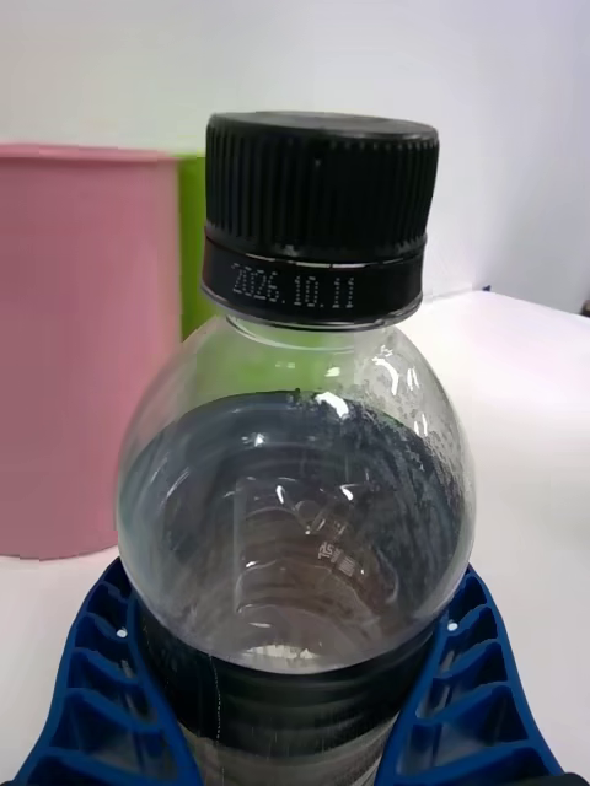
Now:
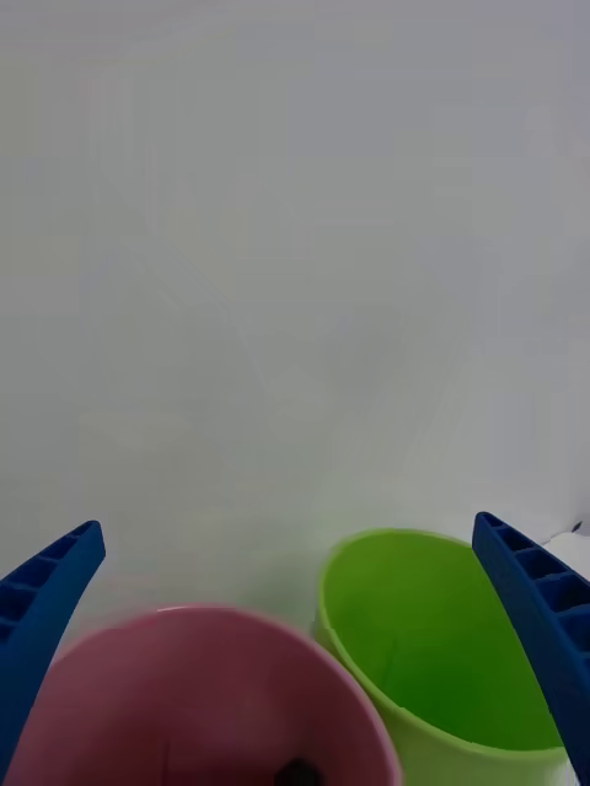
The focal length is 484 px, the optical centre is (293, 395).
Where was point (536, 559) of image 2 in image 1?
on the gripper
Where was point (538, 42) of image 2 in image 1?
out of view
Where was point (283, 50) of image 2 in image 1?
out of view
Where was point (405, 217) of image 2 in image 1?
out of view
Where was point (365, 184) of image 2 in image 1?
out of view
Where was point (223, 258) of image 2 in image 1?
out of view
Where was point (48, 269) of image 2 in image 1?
out of view
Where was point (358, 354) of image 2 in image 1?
out of view
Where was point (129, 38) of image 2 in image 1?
out of view
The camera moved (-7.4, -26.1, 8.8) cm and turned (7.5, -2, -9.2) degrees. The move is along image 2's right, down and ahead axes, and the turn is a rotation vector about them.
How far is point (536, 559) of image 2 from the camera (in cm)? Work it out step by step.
Same point in image 1: it moves with the camera, so can't triangulate
Depth: about 11.6 cm
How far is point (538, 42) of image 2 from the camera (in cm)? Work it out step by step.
Same point in image 1: out of view, so can't triangulate
Depth: about 32.3 cm
